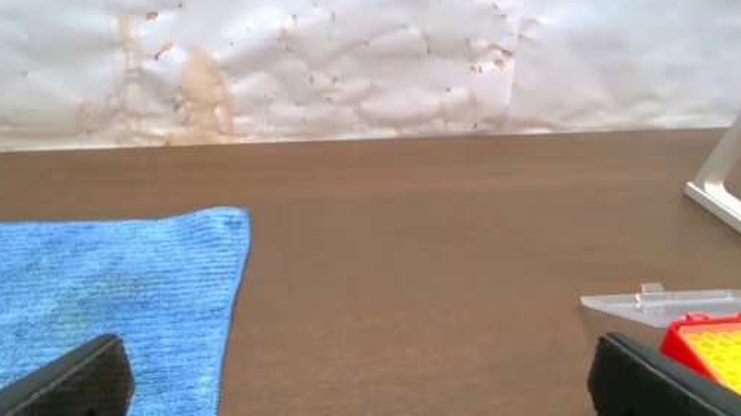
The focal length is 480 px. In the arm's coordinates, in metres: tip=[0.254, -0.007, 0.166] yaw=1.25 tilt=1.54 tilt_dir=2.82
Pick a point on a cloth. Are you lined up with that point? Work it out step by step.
Cloth: at (47, 295)
Where the gripper would land if lowered straight down: below the picture
Gap right in the picture ≈ -0.240 m
Gap up in the picture ≈ 0.197 m
Picture right, in the arm's axes = (cos(yaw), sin(yaw)) = (cos(1.25), sin(1.25)) = (0.315, 0.949)
Picture up, in the arm's axes = (-sin(yaw), cos(yaw)) = (-0.949, 0.315)
Move = gap right × picture right + gap up × picture up = -0.240 × (0.315, 0.949) + 0.197 × (-0.949, 0.315) = (-0.263, -0.166) m
New position = tip + move = (0.254, -0.007) + (-0.263, -0.166) = (-0.009, -0.173) m
Distance to move = √((-0.263)² + (-0.166)²) = 0.311 m
Lined up (within 0.02 m)? 0.311 ≥ 0.02, so no
